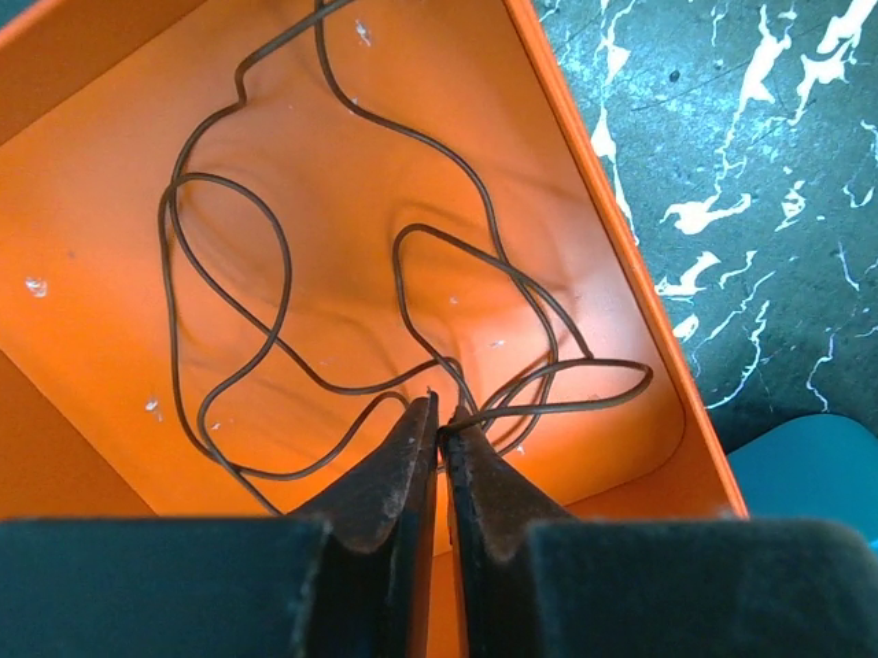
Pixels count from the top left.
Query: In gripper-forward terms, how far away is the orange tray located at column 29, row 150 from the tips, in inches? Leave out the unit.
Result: 2.3
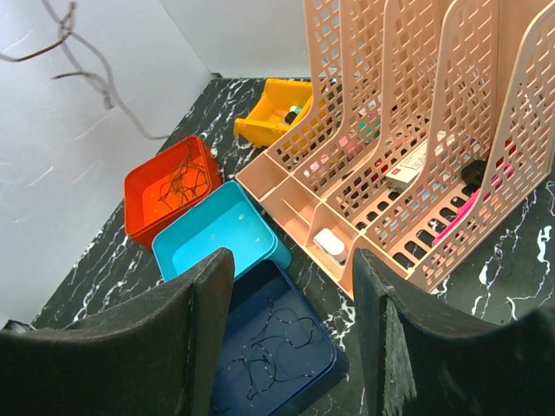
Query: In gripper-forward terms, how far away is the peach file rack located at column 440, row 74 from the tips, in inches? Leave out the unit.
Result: 10.8
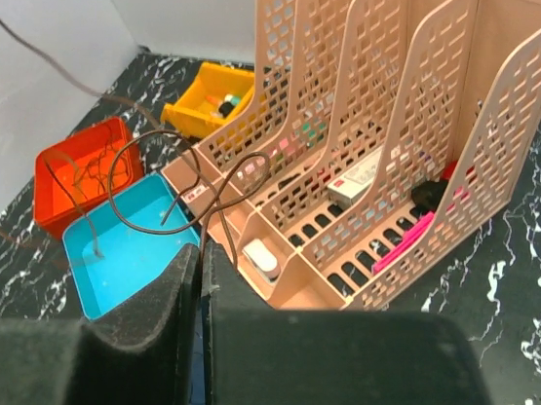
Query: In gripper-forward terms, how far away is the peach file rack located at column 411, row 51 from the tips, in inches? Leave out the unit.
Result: 10.1
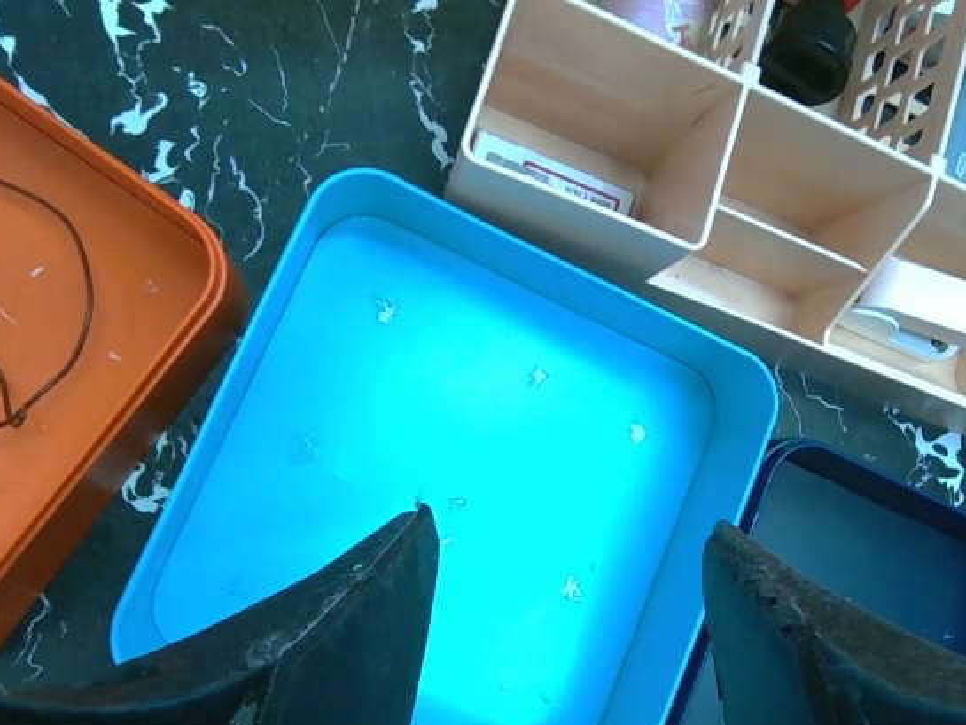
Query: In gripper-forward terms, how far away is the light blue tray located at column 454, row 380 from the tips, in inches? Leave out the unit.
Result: 5.3
